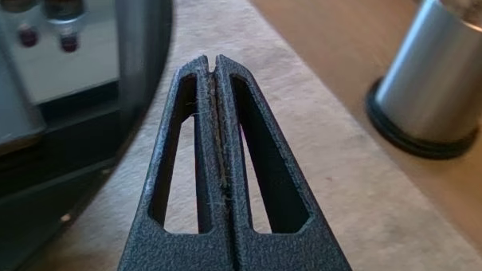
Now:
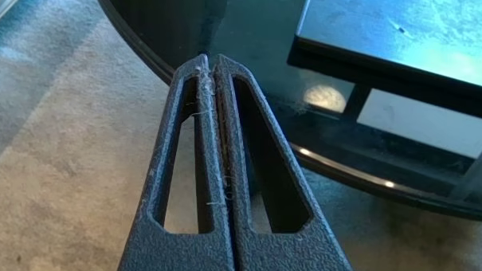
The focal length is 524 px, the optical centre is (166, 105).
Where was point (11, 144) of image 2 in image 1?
out of view
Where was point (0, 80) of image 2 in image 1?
out of view
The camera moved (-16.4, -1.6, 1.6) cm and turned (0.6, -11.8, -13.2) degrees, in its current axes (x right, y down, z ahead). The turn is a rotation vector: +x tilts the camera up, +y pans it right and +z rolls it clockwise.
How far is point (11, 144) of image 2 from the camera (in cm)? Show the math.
In image 1: out of view, so can't triangulate
Depth by eye ≈ 100.6 cm
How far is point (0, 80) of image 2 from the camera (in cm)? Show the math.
In image 1: out of view, so can't triangulate
Depth by eye ≈ 112.5 cm
